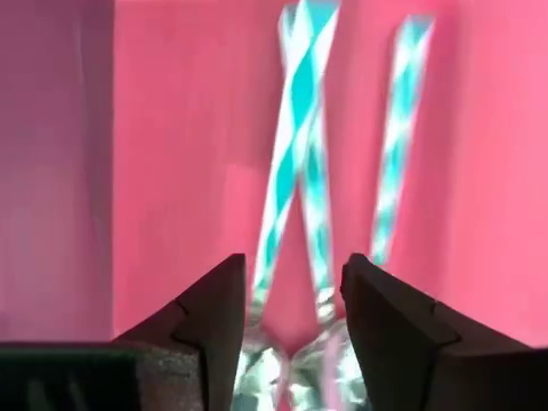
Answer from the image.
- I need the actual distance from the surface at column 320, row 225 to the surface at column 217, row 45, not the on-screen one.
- 9.0 cm
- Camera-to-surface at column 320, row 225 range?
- 16.5 cm
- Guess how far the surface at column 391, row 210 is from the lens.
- 17.0 cm
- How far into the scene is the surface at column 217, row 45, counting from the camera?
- 16.0 cm
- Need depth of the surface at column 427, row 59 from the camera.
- 15.6 cm
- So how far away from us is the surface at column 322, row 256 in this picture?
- 16.7 cm
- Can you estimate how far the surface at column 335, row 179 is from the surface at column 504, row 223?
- 7.8 cm
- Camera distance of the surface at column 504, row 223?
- 16.9 cm
